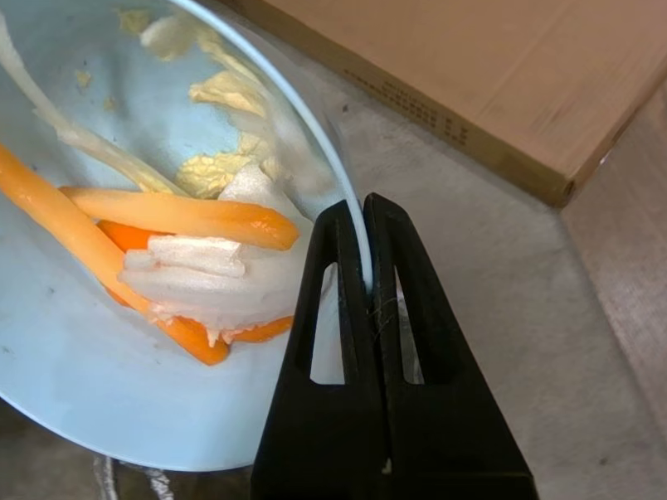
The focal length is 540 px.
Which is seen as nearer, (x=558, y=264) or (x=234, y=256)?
(x=234, y=256)

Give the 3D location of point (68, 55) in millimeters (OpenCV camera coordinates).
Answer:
(-64, -47, 126)

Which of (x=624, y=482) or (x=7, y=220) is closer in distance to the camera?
(x=7, y=220)

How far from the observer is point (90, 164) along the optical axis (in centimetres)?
14.6

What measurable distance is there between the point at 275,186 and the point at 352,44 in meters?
0.593

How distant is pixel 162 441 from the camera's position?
0.471 feet

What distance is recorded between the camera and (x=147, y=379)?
15.7cm

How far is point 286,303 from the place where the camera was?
14.5cm

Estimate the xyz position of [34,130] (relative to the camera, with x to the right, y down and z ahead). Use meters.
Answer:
(-0.080, -0.032, 0.139)

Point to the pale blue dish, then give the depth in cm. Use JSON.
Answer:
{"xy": [33, 283], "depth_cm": 15.4}

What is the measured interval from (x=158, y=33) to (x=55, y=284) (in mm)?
83

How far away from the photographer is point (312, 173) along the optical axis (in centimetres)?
13.2

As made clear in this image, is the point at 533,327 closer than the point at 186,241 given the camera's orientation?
No

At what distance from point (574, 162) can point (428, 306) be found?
562mm

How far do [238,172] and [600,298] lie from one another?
57.7 cm

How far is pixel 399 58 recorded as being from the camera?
2.145 ft

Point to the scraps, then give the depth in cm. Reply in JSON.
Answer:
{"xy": [158, 243], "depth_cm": 13.6}

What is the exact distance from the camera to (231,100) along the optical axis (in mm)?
131

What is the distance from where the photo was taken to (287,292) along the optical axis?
142 mm
